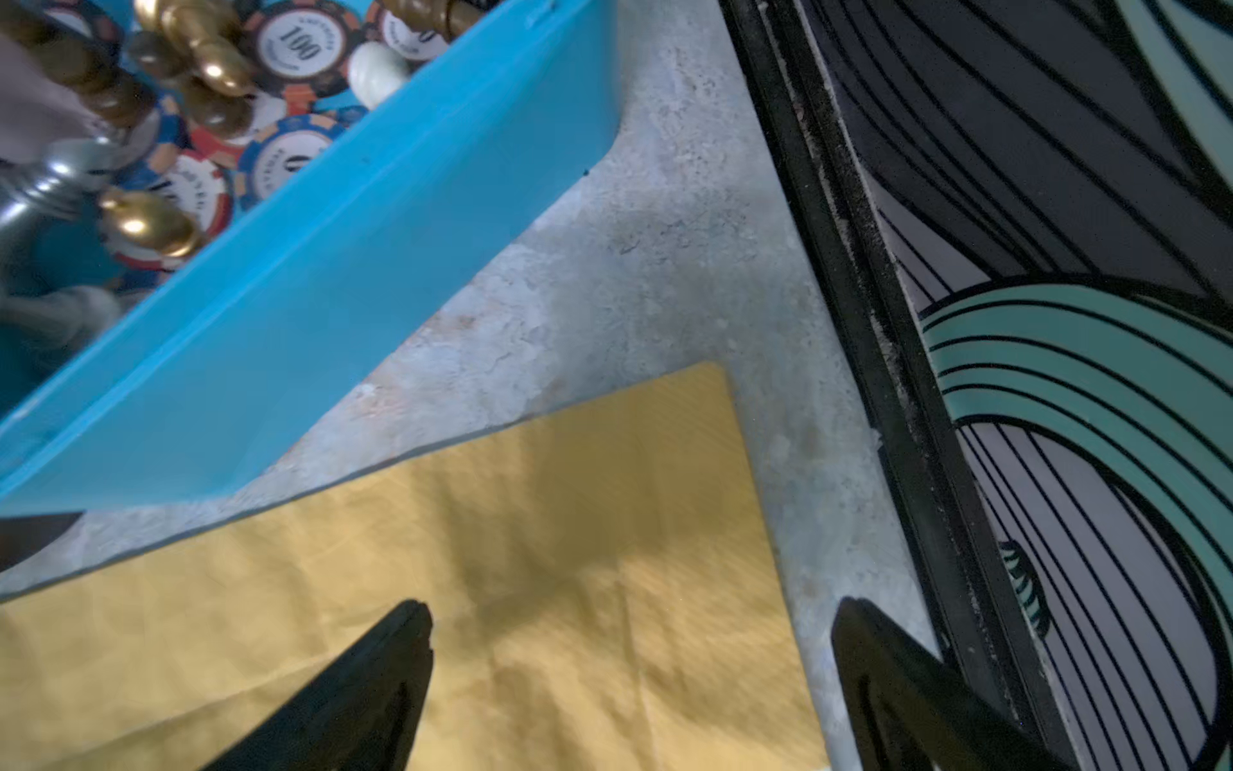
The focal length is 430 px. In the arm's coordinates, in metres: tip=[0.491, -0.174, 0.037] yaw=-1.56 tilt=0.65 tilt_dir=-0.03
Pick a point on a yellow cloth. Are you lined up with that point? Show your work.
Yellow cloth: pixel (575, 534)
Where the gripper would land if lowered straight down: (621, 587)
Offset right in the picture ~ -0.014 m
Offset up in the picture ~ 0.014 m
Picture right, in the arm's axes = (cos(yaw), sin(yaw)) = (cos(-1.56), sin(-1.56)) = (0.011, -1.000)
Picture up, in the arm's axes = (-sin(yaw), cos(yaw)) = (1.000, 0.011)
Move = offset right * picture right + offset up * picture up = -0.014 * (0.011, -1.000) + 0.014 * (1.000, 0.011) = (0.014, 0.014) m
Goal = tip + move = (0.491, -0.174) + (0.014, 0.014) = (0.505, -0.160) m
Length of the move = sqrt(0.014**2 + 0.014**2) = 0.01980 m
Lined up (within 0.02 m)? 0.01980 < 0.02, so yes
